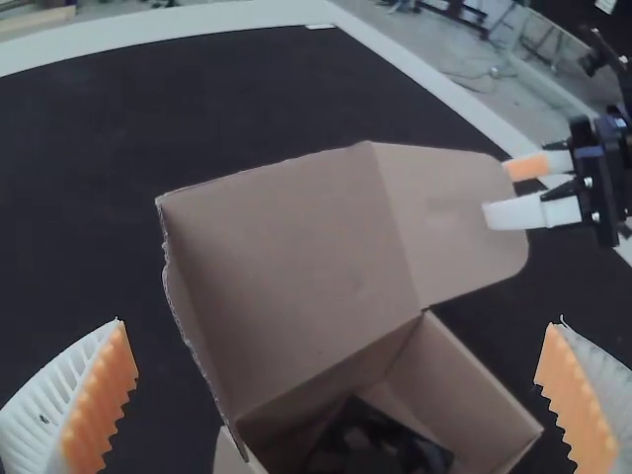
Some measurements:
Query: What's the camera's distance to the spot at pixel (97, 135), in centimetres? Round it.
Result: Somewhere near 58 centimetres.
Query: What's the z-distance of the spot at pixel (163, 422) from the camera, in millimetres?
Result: It's 362 millimetres away.
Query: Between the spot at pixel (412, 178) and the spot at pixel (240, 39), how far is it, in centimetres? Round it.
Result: Just about 64 centimetres.
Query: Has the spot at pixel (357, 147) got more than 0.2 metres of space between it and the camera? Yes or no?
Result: Yes.
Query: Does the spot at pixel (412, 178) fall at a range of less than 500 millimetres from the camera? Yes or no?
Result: Yes.
